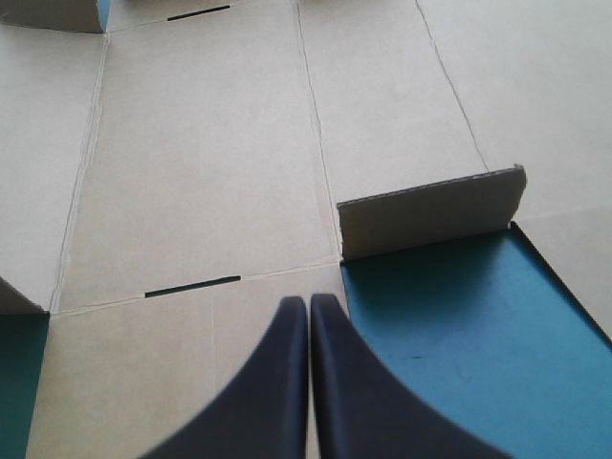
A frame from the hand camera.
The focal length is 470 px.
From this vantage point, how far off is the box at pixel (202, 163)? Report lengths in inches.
13.2

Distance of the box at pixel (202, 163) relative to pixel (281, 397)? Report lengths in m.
0.278

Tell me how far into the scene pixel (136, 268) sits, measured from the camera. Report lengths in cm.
29.7

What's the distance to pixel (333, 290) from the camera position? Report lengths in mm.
272

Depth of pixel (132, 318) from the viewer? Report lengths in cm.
27.9

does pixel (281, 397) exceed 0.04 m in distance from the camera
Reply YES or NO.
YES

